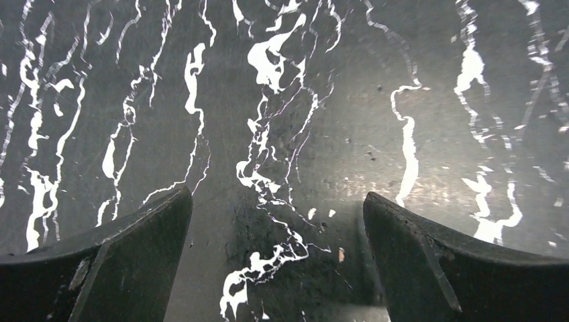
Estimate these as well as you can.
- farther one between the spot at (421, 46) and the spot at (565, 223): spot at (421, 46)
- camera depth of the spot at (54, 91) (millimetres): 224
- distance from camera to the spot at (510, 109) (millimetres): 163
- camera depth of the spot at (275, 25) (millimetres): 200
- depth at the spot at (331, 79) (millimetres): 186
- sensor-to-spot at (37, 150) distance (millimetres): 216
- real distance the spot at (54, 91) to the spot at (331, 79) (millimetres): 212
